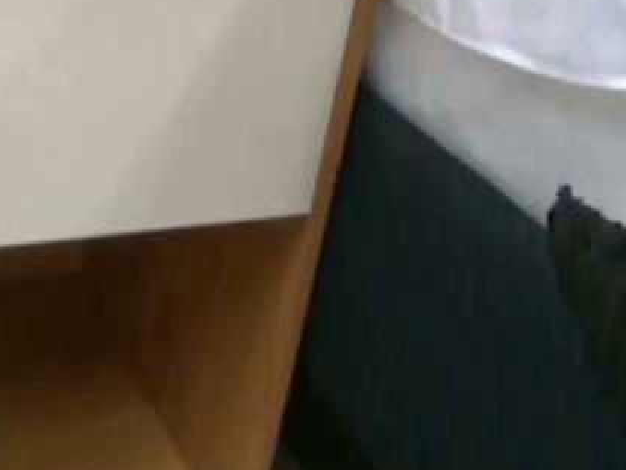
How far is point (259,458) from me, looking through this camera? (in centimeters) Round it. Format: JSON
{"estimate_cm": 50}

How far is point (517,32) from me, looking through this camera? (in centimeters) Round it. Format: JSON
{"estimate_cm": 31}

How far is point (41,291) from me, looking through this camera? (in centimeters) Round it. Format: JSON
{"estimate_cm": 66}

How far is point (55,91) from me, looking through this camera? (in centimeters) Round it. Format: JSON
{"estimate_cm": 30}

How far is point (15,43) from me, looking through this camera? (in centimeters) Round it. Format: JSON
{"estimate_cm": 28}

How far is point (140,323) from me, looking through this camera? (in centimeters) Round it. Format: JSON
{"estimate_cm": 62}

